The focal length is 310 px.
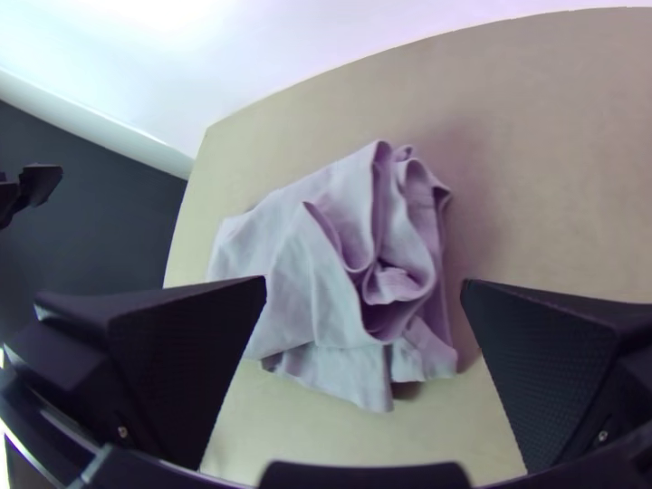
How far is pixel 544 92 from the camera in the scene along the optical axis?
0.17 meters

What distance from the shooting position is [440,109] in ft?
0.77

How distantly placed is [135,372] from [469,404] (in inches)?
7.78

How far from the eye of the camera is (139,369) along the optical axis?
0.05 metres

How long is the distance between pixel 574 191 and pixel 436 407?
0.569 feet

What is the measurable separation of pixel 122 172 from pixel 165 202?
11.51 inches

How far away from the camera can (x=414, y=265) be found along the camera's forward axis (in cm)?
18.2

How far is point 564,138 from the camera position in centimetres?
15.5

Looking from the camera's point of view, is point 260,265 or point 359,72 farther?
point 359,72

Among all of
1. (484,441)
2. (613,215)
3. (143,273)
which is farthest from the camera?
(143,273)

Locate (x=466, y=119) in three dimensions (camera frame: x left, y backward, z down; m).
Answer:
(-0.111, -0.215, -0.099)

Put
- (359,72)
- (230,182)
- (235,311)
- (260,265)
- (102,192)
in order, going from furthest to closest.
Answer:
(102,192) > (230,182) > (359,72) > (260,265) > (235,311)

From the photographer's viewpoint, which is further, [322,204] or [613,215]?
[322,204]

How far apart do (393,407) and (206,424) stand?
0.18 meters

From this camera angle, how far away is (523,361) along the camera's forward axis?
6.3 cm

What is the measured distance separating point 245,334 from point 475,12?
0.33 meters

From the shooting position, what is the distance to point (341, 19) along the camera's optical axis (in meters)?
0.29

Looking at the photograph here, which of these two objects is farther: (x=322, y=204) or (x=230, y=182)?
(x=230, y=182)

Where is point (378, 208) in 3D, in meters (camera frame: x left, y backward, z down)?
(-0.033, -0.193, -0.022)

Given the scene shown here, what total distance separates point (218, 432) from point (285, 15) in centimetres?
57.9

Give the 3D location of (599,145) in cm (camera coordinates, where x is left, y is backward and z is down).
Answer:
(-17.6, -13.5, -5.9)

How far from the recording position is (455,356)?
0.17 metres

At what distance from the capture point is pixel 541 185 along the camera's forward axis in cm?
16.6
